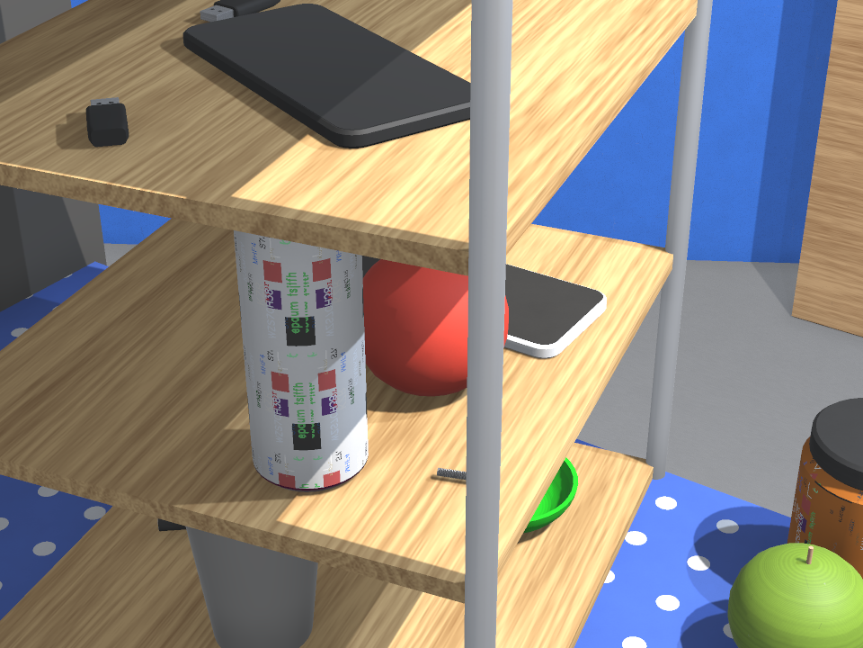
* **pixel (149, 596) z distance from camera (cm):** 80.0
* **the plug at (235, 8) z distance from camera (cm):** 71.4
* **pixel (319, 471) z distance from camera (cm):** 62.1
* **the can at (303, 361) z distance from camera (cm):** 59.1
* **pixel (247, 596) z distance from camera (cm):** 72.5
* **the phone at (333, 74) z distance from camera (cm):** 62.8
* **shallower of pixel (792, 481) and pixel (156, 2):** pixel (156, 2)
* **d_depth(pixel (743, 235), pixel (284, 566)) (cm):** 234.8
